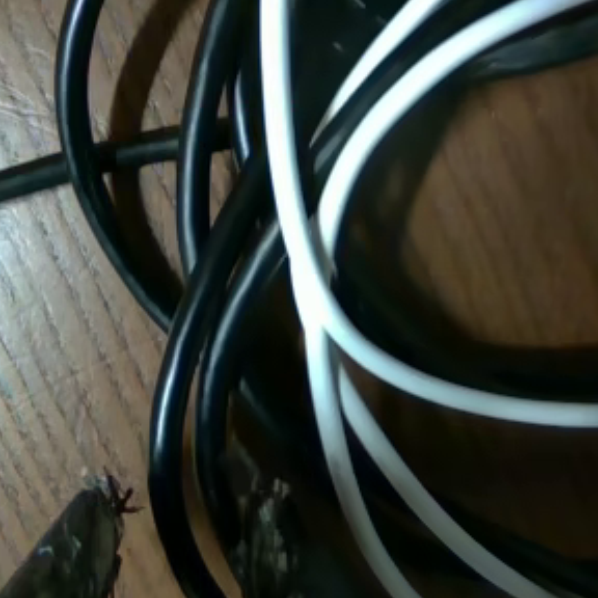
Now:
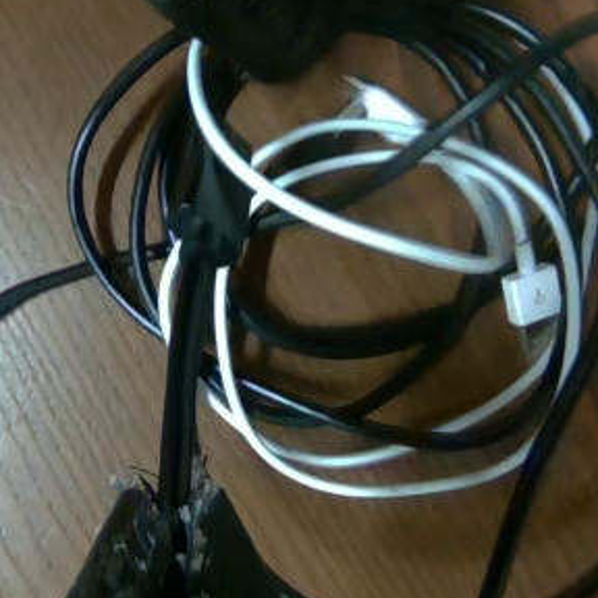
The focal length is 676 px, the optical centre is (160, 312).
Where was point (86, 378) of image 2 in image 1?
[55, 419]
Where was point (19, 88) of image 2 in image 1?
out of view
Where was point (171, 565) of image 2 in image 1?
on the gripper
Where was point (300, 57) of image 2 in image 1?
moved
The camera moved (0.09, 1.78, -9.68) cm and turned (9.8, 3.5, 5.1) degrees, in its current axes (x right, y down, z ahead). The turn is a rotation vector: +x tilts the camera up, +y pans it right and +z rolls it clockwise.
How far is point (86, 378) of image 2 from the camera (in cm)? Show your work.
Same point in image 1: (55, 419)
Lens distortion: small
Without the rotation = (55, 419) rotated by (-9.8, -3.5, -5.1) degrees = (22, 555)
Disparity in y = 555 - 378 = 177 px
Pixels from centre = 555 - 312 = 243 px
Depth = (focal length × move down - pixels from centre × move ahead) / disparity = (676 × 1.78 - 243 × (-9.68)) / 177 = (1203.28 - (-2352.24)) / 177 = 3555.52 / 177 = 20.1 cm
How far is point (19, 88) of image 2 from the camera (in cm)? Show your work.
Same point in image 1: out of view, so can't triangulate
Depth ≈ 20.0 cm
